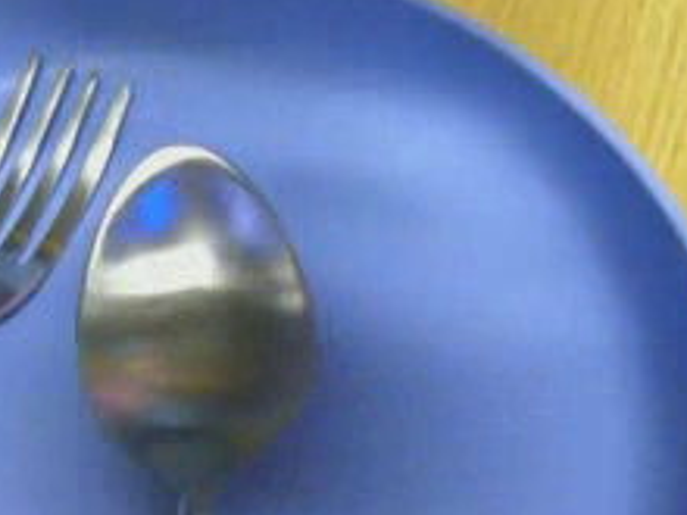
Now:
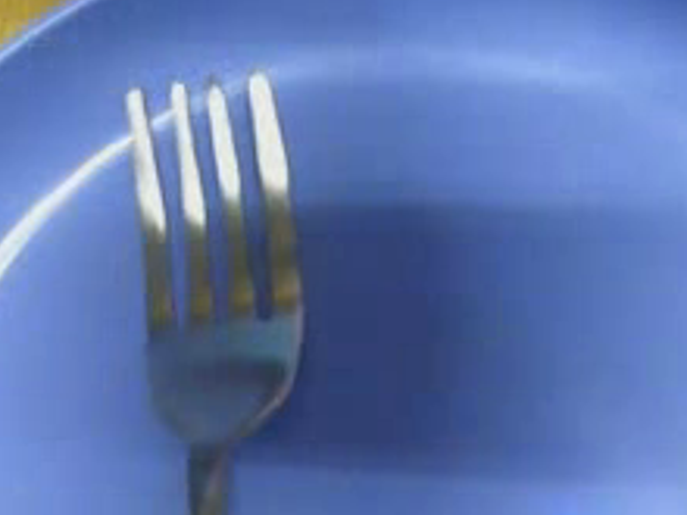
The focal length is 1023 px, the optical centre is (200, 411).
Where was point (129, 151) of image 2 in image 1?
out of view
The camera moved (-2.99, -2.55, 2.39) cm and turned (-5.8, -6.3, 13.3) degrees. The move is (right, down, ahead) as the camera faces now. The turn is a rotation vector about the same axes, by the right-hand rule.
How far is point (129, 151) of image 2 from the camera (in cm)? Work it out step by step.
Match in image 1: out of view, so can't triangulate
Depth by eye ≈ 16.1 cm
